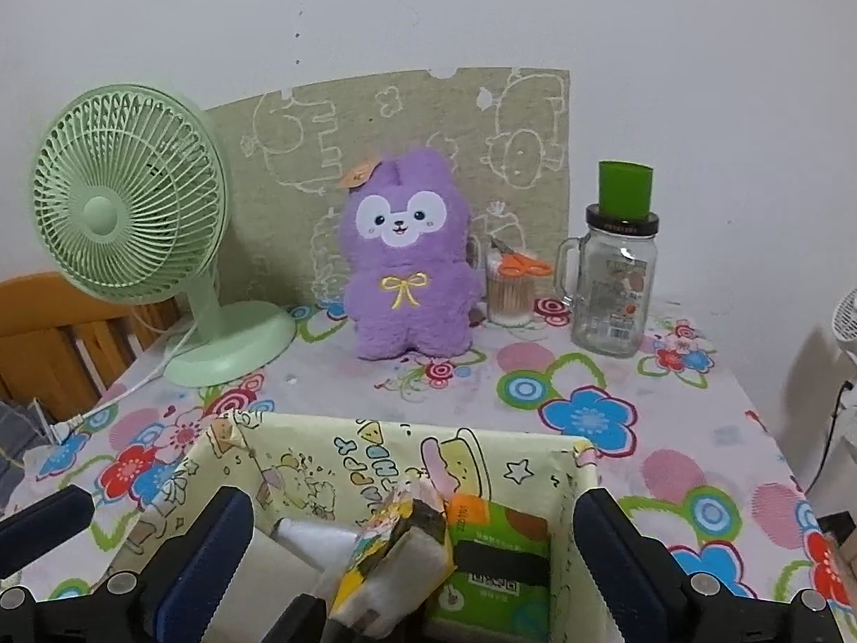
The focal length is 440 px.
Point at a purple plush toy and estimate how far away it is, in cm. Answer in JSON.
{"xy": [408, 259], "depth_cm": 39.5}
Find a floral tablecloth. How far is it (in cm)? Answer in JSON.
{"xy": [584, 416], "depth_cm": 33.5}
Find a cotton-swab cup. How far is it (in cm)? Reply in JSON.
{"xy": [510, 289], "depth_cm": 43.9}
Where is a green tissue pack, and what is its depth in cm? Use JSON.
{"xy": [497, 584], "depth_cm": 16.3}
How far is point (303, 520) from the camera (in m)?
0.255
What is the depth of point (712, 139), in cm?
36.7
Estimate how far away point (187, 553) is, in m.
0.078
